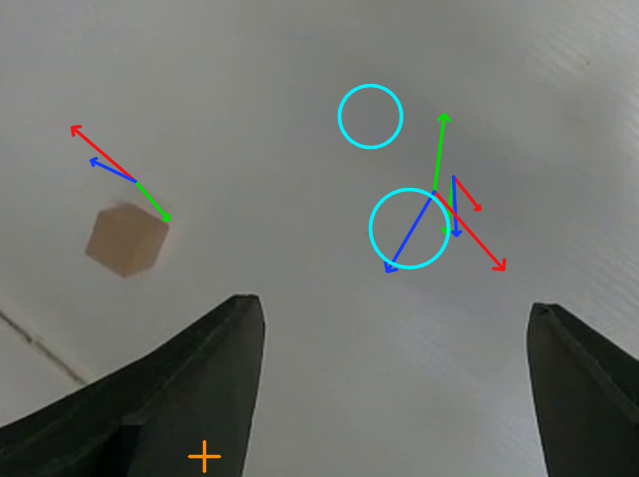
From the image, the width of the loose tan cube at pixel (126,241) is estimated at 4 centimeters.
